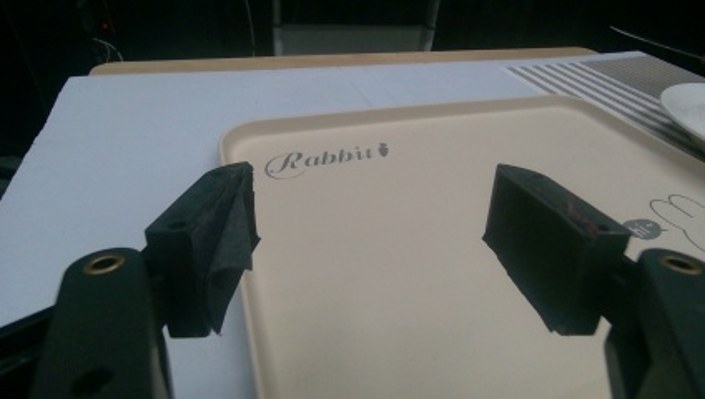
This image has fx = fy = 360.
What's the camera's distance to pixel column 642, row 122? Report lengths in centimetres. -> 39 cm
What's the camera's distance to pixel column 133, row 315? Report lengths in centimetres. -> 6 cm
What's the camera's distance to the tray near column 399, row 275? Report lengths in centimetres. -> 20 cm
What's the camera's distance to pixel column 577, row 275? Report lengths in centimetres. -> 7 cm
